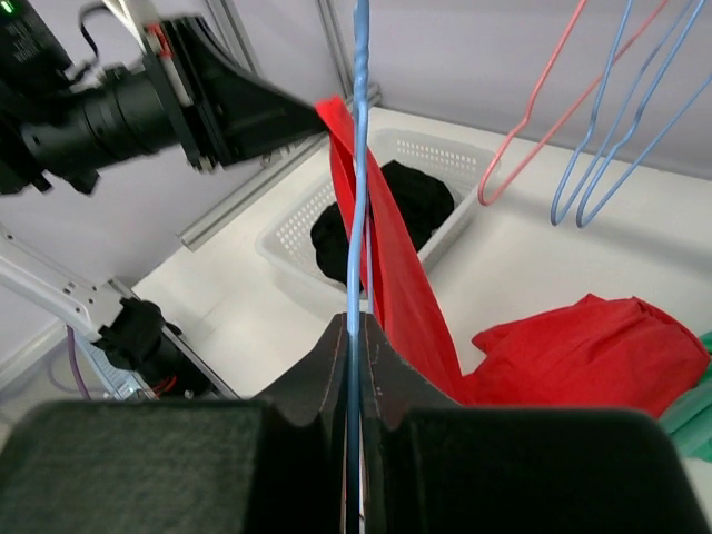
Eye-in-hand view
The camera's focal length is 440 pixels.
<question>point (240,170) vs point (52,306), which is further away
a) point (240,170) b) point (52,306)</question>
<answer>a)</answer>
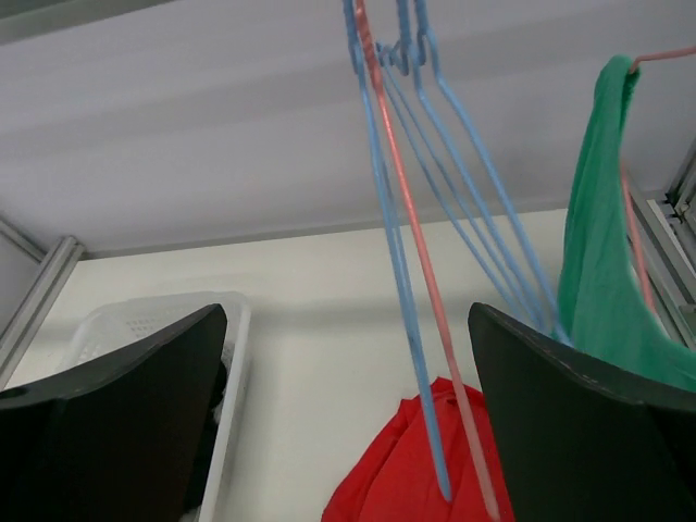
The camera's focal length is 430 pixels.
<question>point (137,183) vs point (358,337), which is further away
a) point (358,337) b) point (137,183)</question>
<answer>b)</answer>
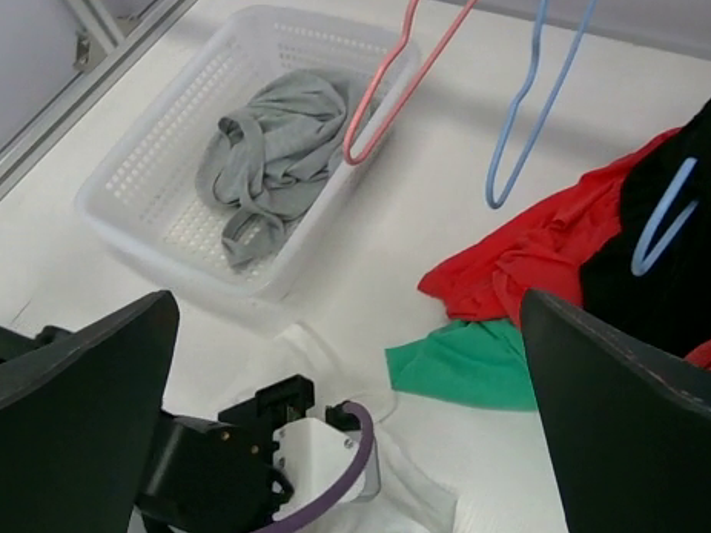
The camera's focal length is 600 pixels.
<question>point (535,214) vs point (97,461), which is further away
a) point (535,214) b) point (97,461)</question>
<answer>a)</answer>
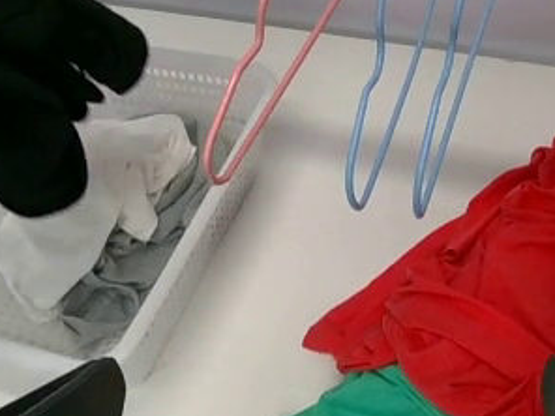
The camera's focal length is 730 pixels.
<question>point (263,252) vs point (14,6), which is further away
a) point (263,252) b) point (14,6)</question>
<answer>a)</answer>
